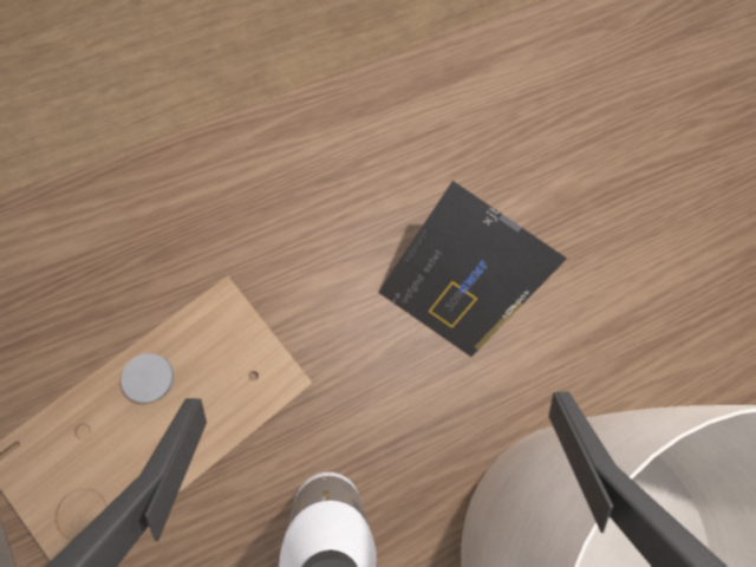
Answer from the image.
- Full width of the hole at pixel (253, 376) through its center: 0.8 cm
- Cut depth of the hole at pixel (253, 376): 0.6 cm
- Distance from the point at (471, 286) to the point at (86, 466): 29.7 cm
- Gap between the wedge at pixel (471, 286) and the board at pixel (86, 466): 8.4 cm
